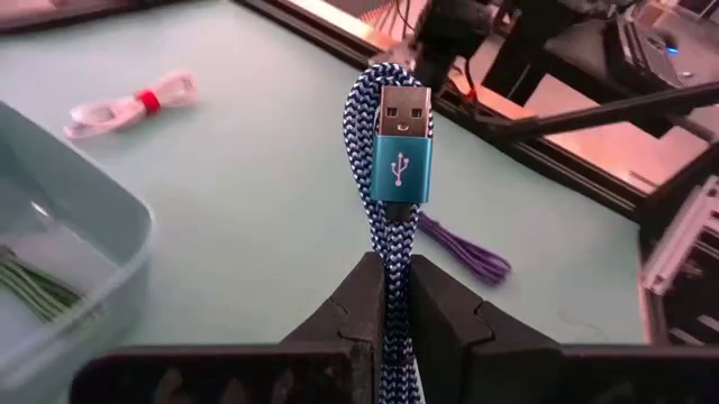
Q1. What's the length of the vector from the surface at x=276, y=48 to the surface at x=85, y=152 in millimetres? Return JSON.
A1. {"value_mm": 299}

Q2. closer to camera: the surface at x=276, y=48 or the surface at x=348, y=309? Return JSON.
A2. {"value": "surface at x=348, y=309"}

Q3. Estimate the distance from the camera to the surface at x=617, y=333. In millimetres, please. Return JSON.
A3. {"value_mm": 357}

